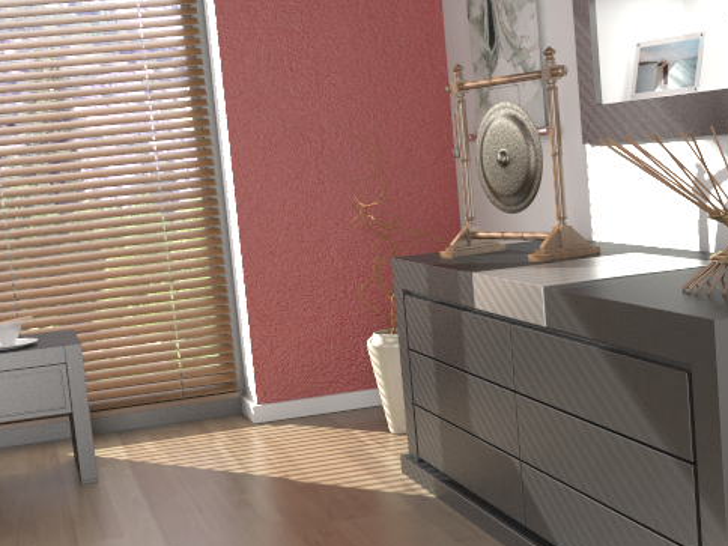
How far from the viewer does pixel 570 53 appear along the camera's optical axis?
12.3 feet

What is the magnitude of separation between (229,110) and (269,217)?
387mm

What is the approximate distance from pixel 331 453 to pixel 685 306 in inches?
78.9

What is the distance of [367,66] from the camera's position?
4649 millimetres

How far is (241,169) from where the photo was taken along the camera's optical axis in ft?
14.9

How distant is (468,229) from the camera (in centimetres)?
353

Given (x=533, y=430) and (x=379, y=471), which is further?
(x=379, y=471)

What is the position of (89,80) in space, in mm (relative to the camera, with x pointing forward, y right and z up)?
(4580, -944, 661)

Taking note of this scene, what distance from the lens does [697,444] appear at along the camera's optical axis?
2.12 meters

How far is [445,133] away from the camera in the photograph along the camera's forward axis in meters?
4.74

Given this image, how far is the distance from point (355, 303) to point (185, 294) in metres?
0.60

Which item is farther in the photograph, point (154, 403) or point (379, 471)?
point (154, 403)

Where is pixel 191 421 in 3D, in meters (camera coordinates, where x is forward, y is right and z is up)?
(4.74, -0.62, -0.53)

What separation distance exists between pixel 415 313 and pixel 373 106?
135 centimetres

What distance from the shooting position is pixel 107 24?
4.59m

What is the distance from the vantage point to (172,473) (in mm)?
3979

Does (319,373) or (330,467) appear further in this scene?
(319,373)

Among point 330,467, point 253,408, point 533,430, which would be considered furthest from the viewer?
point 253,408

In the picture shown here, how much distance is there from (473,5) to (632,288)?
2.07m

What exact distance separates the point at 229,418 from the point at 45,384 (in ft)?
3.20

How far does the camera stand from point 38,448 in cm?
452

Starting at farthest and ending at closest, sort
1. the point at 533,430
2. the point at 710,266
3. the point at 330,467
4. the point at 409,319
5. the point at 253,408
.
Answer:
the point at 253,408
the point at 330,467
the point at 409,319
the point at 533,430
the point at 710,266

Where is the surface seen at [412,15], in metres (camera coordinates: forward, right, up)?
(4.68, 0.17, 0.89)
